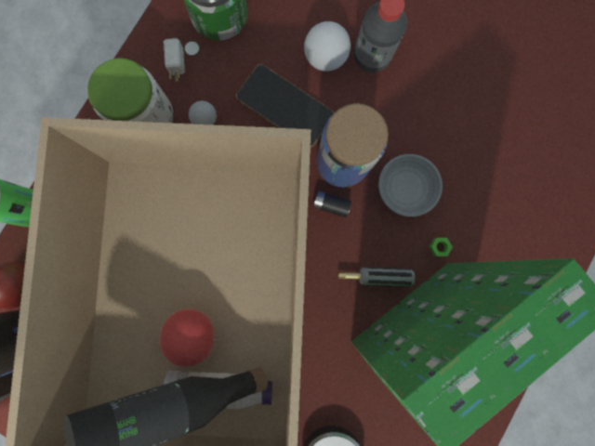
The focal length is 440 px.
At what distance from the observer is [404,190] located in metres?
0.652

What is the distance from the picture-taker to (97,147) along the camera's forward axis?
565mm

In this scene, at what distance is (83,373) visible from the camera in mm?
594

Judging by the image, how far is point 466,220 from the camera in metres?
0.653

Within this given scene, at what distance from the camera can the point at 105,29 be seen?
1410 millimetres

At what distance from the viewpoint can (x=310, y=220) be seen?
0.648m

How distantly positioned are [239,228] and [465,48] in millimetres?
440

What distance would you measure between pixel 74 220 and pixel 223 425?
342 mm

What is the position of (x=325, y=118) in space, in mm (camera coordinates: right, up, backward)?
(42, 155, -656)

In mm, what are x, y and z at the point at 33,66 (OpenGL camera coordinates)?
(-848, 503, -1391)

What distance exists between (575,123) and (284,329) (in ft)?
1.745

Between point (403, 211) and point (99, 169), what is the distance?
437 mm

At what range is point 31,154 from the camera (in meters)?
1.361

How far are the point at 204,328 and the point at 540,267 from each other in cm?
39.0

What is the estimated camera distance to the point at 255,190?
0.648 m

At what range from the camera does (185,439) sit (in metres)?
0.592

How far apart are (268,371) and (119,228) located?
299 mm

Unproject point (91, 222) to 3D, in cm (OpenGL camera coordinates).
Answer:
(-28.4, 0.0, -59.8)
